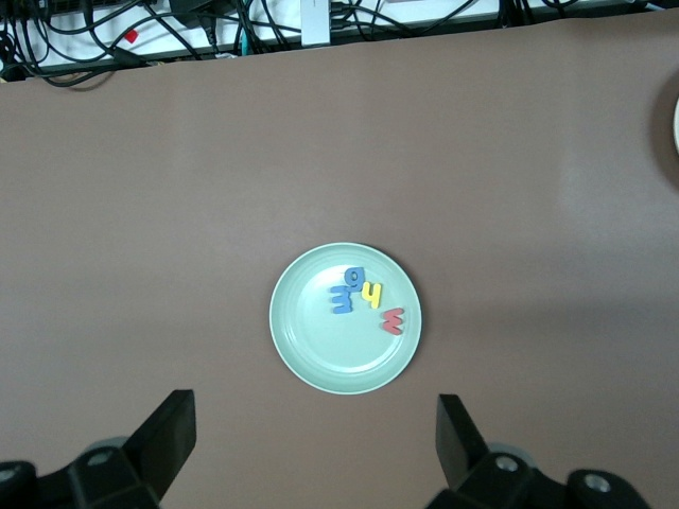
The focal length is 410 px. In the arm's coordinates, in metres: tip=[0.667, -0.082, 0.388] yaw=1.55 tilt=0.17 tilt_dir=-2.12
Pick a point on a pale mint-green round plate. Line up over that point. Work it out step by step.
Pale mint-green round plate: pixel (345, 352)
Going straight down, the gripper lands at: (380, 305)
Gap right in the picture ≈ -0.048 m
Gap up in the picture ≈ -0.064 m
Picture right, in the arm's axes = (cos(yaw), sin(yaw)) = (cos(1.55), sin(1.55)) = (0.021, 1.000)
Picture up, in the arm's axes = (-sin(yaw), cos(yaw)) = (-1.000, 0.021)
Move = gap right · picture right + gap up · picture up = -0.048 · (0.021, 1.000) + (-0.064) · (-1.000, 0.021) = (0.063, -0.049) m
New position = tip + move = (0.667, -0.082) + (0.063, -0.049) = (0.730, -0.131) m
Length of the move = √(0.063² + (-0.049)²) = 0.080 m
Lined up already (within 0.02 m)? 0.080 ≥ 0.02, so no
